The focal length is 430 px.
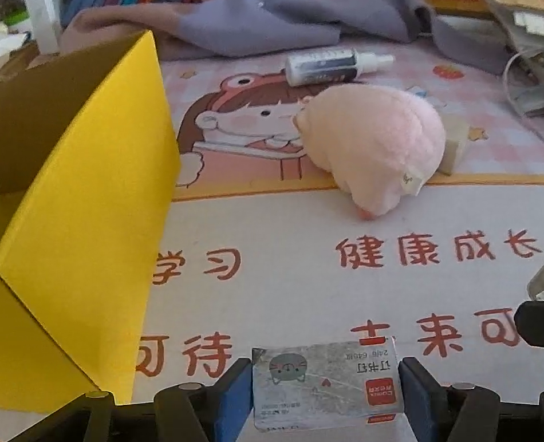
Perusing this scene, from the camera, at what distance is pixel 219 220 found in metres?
0.29

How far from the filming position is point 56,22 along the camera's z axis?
57.8 centimetres

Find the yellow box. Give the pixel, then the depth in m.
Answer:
[42,236], 0.142 m

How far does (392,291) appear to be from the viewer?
233mm

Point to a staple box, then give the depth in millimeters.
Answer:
(327, 386), 137 millimeters

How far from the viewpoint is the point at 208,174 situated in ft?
1.09

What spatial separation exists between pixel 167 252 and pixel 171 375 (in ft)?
0.29

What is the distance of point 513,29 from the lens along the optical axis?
397 mm

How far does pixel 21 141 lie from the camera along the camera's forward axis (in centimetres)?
31.3

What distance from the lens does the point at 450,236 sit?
25.9 centimetres

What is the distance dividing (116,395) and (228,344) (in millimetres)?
66

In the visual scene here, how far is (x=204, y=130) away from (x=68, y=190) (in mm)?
230

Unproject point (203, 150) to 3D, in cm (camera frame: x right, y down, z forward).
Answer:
(-5.9, -6.0, 35.8)

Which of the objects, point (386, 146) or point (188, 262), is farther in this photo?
point (188, 262)

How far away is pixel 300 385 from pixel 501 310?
14.2 centimetres

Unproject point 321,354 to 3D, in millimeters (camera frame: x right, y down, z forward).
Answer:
(17, 47, 145)

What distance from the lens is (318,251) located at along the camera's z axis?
26.2 centimetres

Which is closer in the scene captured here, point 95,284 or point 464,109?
point 95,284

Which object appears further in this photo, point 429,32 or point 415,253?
point 429,32
